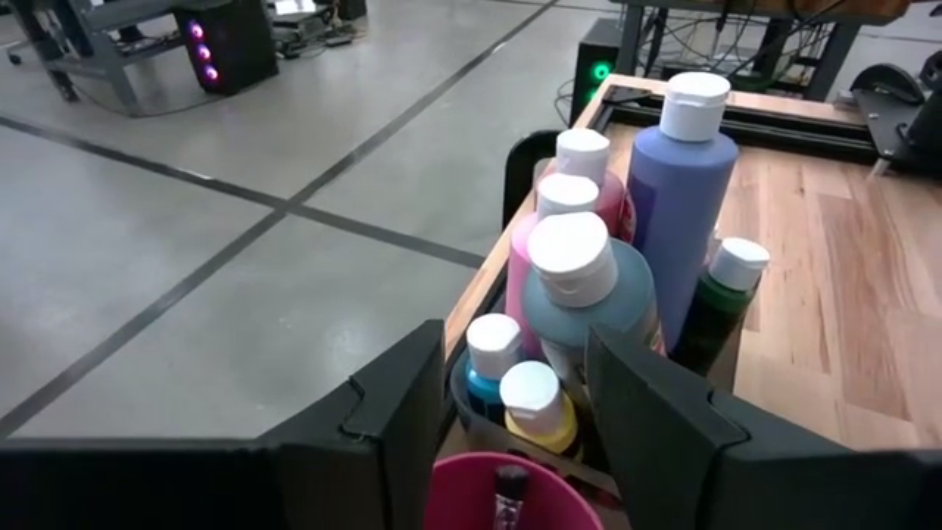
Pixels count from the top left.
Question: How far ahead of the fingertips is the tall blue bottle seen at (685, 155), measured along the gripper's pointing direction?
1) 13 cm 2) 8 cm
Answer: 1

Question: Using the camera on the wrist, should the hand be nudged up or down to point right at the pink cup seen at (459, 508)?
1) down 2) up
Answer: 1

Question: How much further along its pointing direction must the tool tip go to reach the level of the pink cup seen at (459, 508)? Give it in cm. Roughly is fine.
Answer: 3 cm

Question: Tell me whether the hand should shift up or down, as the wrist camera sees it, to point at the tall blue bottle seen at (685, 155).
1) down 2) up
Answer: 2

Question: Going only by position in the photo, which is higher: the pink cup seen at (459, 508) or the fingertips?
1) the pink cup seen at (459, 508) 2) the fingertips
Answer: 2

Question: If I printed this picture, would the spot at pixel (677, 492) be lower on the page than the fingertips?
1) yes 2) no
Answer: 1

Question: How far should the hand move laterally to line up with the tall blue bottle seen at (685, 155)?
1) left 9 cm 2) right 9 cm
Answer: 2

